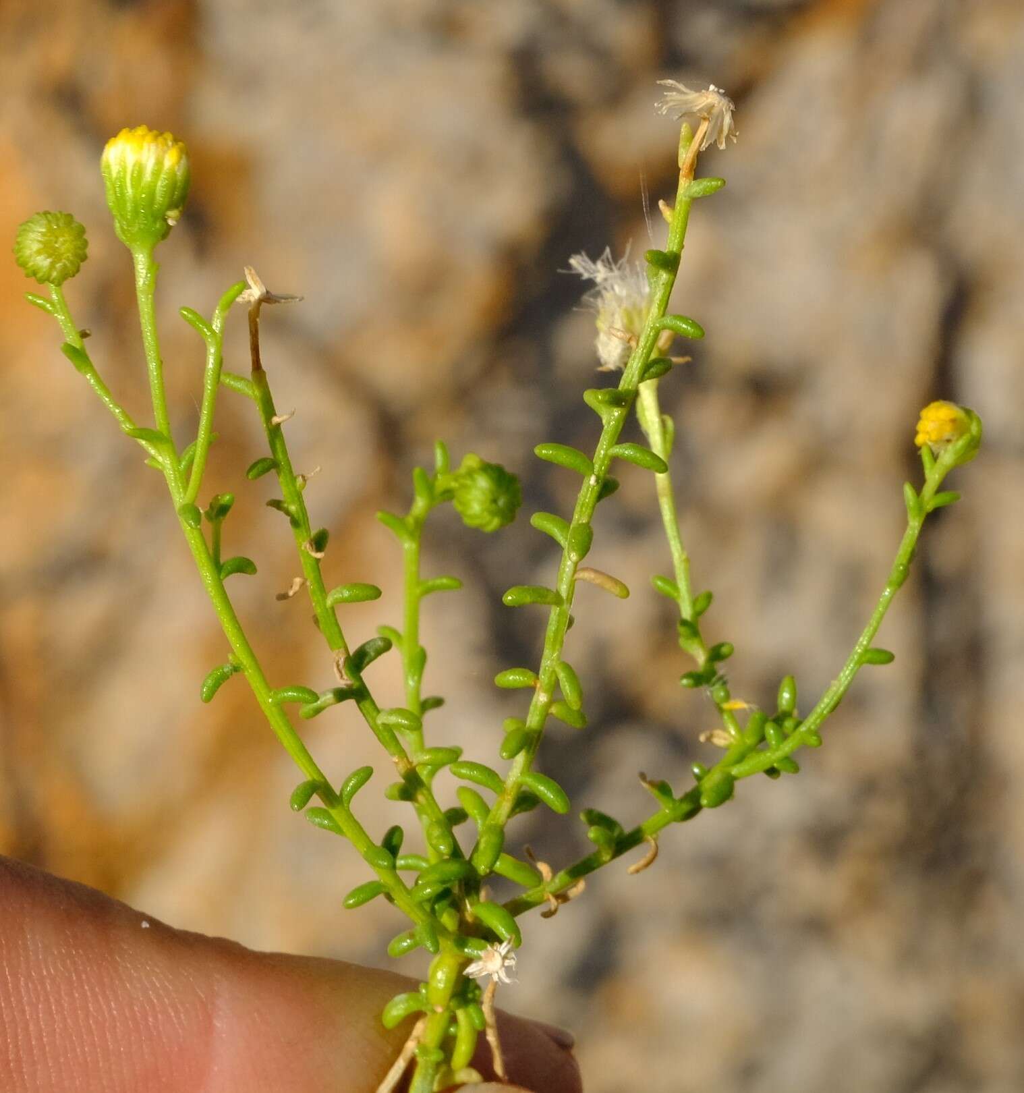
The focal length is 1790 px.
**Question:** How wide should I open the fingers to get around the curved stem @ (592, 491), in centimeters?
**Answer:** About 0.1 cm.

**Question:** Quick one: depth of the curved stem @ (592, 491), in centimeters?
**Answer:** About 11.1 cm.

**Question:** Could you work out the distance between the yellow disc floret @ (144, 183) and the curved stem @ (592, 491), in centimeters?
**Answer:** About 3.4 cm.

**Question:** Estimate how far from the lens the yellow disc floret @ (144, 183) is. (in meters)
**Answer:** About 0.111 m.

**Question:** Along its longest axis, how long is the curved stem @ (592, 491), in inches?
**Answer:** About 1.8 in.

